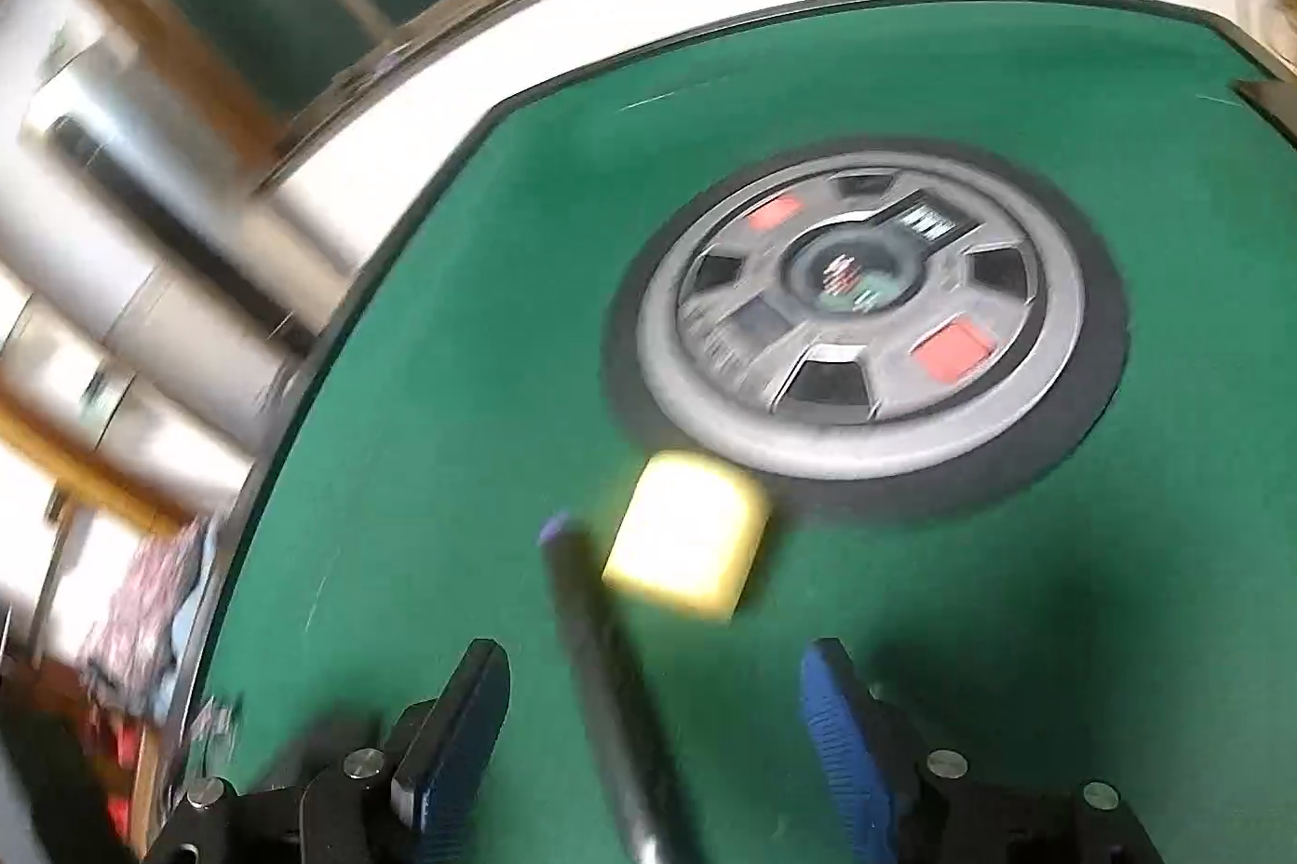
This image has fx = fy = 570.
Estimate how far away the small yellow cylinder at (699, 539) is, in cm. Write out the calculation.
True span ~ 3.6 cm
Edges: (625, 509), (754, 562)
Span in the image = sqrt((754 - 625)**2 + (562 - 509)**2) = 139 px
Distance from the camera = focal length * true span / span in the image = 570 * 3.6 / 139 = 14.8 cm
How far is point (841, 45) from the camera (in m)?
0.287
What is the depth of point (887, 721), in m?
0.083
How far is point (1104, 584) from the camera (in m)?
0.112
